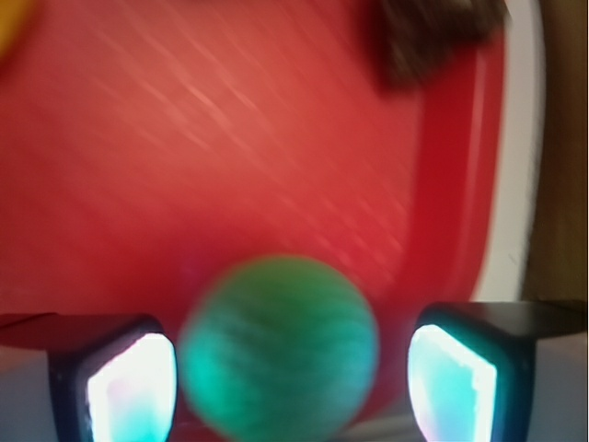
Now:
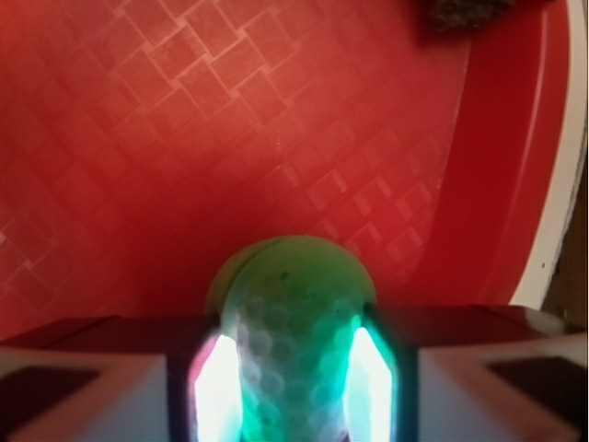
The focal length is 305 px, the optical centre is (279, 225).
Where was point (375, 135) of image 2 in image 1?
[353, 166]
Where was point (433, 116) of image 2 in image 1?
[398, 147]
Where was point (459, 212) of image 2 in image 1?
[428, 220]
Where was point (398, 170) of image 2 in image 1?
[375, 192]
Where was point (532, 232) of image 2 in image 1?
[488, 230]
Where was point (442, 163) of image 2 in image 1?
[410, 183]
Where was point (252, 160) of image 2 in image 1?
[259, 193]
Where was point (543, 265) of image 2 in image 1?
[515, 262]
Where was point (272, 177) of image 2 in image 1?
[275, 204]
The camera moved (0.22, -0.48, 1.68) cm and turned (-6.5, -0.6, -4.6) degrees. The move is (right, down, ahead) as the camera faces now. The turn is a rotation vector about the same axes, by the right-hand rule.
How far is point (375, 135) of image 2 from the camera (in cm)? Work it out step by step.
Same point in image 1: (353, 166)
Lens distortion: small
Corrected for the turn = (353, 166) rotated by (6.5, 0.6, 4.6) degrees = (365, 136)
Shift in x = 365 - 375 = -10 px
Pixels from centre = 365 - 279 = 86 px
Depth = (focal length * move right - pixels from centre * move ahead) / shift = (305 * 0.22 - 86 * 1.68) / (-10) = (67.1 - 144.48) / (-10) = -77.38 / (-10) = 7.7 cm
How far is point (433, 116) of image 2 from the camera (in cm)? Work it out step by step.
Same point in image 1: (398, 147)
Lens distortion: small
Corrected for the turn = (398, 147) rotated by (6.5, 0.6, 4.6) degrees = (413, 119)
Shift in x = 413 - 433 = -20 px
Pixels from centre = 413 - 279 = 134 px
Depth = (focal length * move right - pixels from centre * move ahead) / shift = (305 * 0.22 - 134 * 1.68) / (-20) = (67.1 - 225.12) / (-20) = -158.02 / (-20) = 7.9 cm
